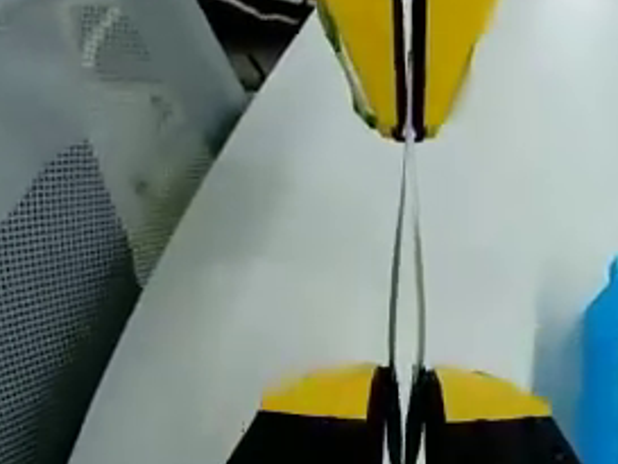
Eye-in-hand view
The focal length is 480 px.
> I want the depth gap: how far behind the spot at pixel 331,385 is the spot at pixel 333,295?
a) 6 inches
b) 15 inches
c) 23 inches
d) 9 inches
a
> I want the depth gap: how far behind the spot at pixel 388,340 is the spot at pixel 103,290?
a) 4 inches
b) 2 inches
b
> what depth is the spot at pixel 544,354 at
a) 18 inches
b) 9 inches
b
